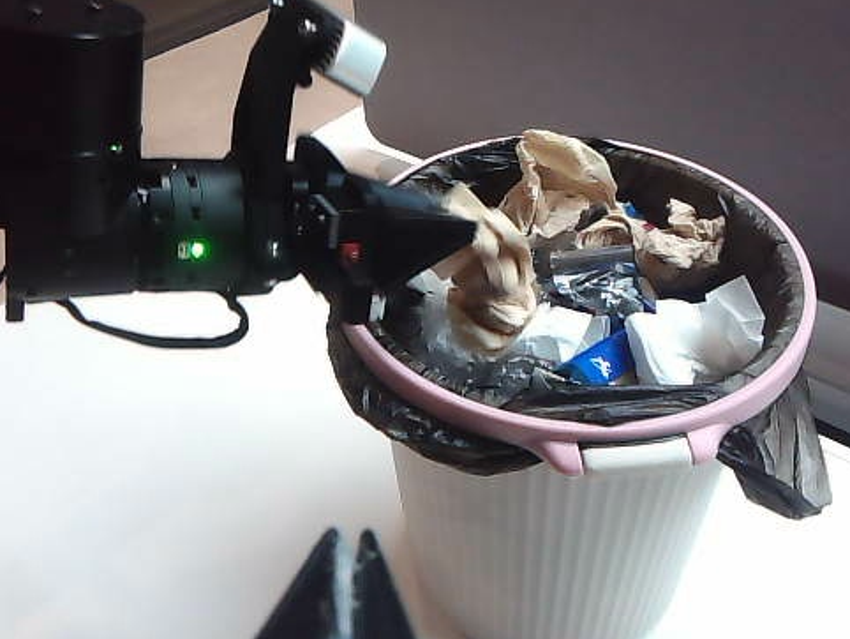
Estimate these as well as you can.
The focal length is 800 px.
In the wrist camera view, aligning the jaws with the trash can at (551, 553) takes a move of 2.8 inches right and 10.8 inches down.
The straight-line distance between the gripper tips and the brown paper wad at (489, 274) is 12.7 inches.
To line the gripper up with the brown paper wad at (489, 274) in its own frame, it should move 1.6 inches right and 6.1 inches down.
